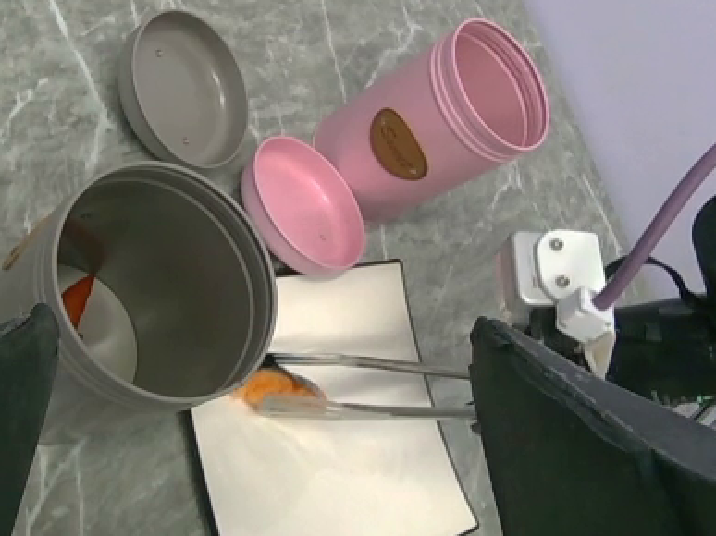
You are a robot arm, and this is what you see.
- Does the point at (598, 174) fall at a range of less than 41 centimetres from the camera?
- No.
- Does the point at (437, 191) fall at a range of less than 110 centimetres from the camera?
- Yes.
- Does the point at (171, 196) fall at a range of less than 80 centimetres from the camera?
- Yes.
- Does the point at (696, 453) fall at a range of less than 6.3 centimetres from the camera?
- No.
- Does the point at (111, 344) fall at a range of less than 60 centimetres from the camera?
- Yes.
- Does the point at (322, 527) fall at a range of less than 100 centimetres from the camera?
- Yes.
